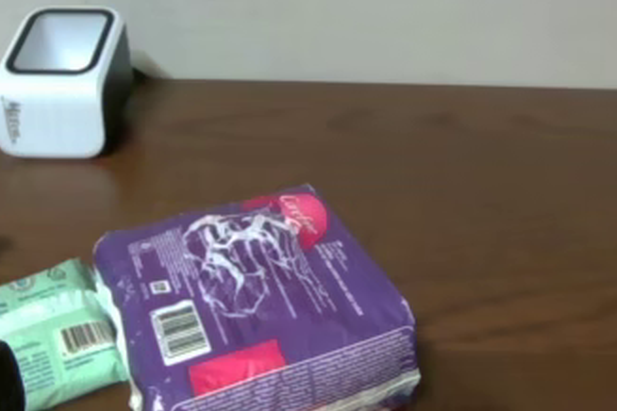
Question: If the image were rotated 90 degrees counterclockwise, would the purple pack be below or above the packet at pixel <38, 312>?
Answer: Above.

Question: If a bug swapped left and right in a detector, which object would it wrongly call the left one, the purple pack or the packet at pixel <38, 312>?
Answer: The purple pack.

